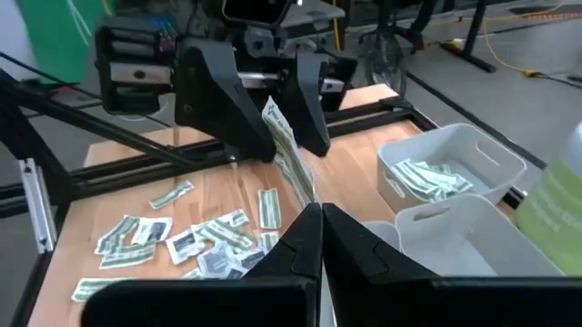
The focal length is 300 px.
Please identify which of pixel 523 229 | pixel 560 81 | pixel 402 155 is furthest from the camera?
pixel 560 81

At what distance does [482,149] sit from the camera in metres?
0.508

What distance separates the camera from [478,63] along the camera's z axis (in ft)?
9.133

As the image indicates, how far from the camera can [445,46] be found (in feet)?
10.279

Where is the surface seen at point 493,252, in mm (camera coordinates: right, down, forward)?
(266, 122, 394)

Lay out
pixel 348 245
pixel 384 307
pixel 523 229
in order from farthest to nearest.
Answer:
pixel 523 229, pixel 348 245, pixel 384 307

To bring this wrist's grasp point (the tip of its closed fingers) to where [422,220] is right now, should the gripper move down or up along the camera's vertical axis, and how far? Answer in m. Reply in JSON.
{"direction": "down", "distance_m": 0.061}

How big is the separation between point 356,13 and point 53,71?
10.055 feet

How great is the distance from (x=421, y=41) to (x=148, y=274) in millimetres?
3415

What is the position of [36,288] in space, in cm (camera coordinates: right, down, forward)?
(-36.9, 17.8, 41.3)

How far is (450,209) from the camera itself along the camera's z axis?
1.342ft

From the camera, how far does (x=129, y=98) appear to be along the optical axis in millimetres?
189

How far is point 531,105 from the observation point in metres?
2.220

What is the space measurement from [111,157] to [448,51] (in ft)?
11.060

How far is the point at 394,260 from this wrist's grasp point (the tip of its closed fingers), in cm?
4.7

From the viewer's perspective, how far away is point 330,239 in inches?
3.33

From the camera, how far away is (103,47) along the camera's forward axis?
6.30 inches

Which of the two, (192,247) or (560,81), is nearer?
(192,247)

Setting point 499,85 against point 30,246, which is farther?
point 499,85

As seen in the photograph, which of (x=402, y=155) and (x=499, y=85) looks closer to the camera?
(x=402, y=155)

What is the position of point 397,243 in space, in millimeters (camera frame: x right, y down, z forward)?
(125, 100, 362)

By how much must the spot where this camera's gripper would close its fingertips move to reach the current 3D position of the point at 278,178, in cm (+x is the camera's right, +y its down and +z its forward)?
(-4.4, 1.0, 45.2)

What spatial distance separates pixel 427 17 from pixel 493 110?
1.349 metres

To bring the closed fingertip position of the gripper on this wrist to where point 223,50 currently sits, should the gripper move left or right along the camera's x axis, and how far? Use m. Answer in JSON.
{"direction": "left", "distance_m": 0.054}

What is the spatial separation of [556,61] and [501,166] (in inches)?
125.44

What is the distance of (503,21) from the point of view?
3.508m

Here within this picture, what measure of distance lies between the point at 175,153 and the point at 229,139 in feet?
1.399
